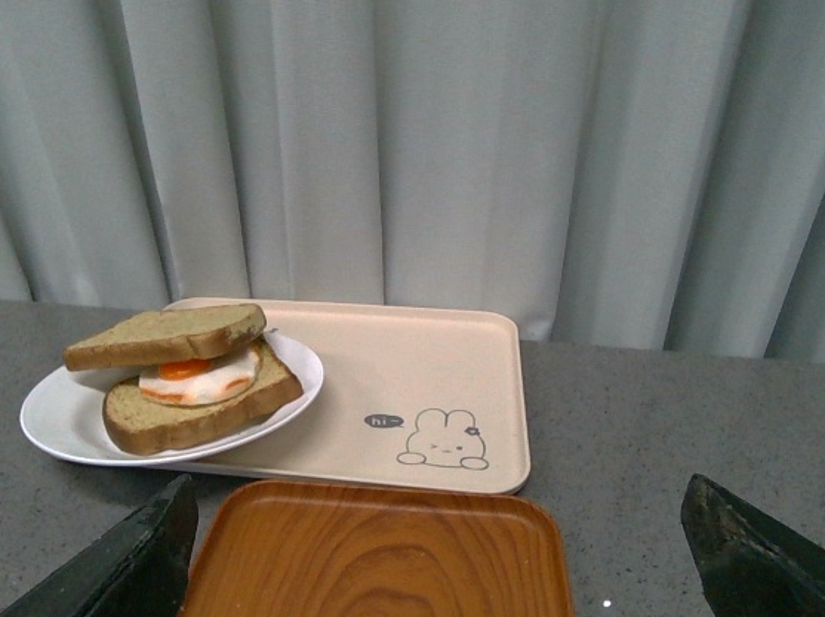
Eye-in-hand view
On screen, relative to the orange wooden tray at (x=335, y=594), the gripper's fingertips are higher.
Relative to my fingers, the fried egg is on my left.
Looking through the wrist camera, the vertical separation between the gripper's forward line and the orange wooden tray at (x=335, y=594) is 22.1 centimetres down.
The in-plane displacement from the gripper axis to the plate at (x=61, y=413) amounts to 25.3 centimetres left and 19.2 centimetres down.
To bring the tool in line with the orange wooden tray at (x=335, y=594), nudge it left.
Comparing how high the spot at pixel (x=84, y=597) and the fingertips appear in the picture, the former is lower.
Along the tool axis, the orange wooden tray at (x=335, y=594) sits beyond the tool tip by 15.1 centimetres.
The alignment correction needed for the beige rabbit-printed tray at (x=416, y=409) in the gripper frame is 2.1 centimetres right and 21.5 centimetres down.
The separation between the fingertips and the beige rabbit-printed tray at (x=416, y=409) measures 39.5 centimetres.
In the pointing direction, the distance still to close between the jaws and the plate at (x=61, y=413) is 29.0 centimetres.
